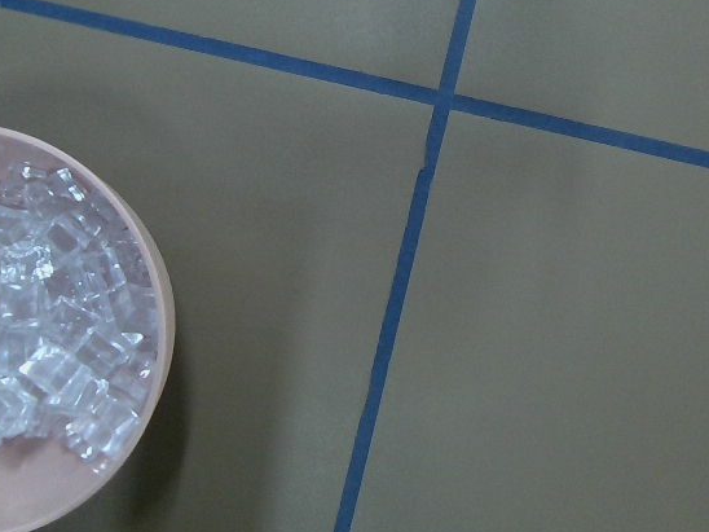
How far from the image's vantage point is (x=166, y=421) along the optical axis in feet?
1.261

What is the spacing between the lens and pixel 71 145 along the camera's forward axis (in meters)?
0.379

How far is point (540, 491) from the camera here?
38.0cm

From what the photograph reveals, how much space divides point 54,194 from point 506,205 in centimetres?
26.3

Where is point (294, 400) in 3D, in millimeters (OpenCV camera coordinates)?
(-38, 85, 382)

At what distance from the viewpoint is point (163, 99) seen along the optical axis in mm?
377

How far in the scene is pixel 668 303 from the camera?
0.373 m

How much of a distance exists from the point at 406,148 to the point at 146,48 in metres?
0.176

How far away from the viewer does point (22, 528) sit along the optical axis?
29.0 cm

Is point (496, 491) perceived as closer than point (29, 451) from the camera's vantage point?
No

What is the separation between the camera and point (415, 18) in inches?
14.57

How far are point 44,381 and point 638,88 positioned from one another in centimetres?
38.9

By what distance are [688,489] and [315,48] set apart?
36.3cm

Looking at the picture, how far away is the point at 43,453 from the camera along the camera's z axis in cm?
34.3

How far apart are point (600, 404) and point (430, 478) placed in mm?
117

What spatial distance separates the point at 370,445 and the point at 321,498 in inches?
1.81

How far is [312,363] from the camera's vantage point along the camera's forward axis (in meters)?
0.381

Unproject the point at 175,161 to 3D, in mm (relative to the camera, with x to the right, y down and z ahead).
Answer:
(-113, -66, 378)

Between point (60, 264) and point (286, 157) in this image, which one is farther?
point (286, 157)

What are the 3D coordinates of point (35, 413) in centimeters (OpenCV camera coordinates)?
(-17.5, 8.1, 33.1)

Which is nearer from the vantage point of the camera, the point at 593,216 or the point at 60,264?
the point at 60,264
